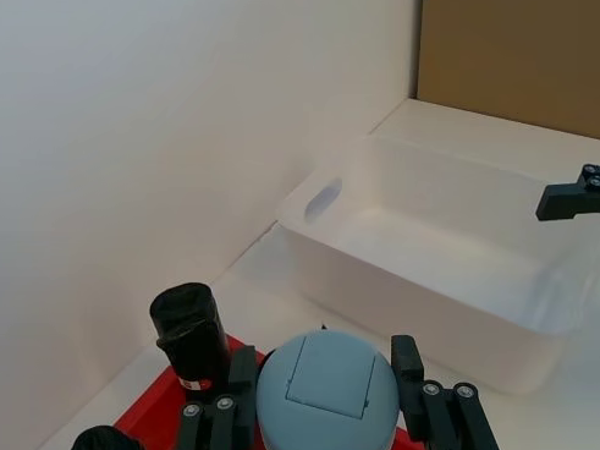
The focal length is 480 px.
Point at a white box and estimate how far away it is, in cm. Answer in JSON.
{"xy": [416, 240], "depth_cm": 61.9}
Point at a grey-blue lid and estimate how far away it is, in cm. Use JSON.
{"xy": [325, 387], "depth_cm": 16.8}
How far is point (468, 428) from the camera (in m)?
0.146
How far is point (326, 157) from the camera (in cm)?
73.9
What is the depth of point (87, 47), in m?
0.378
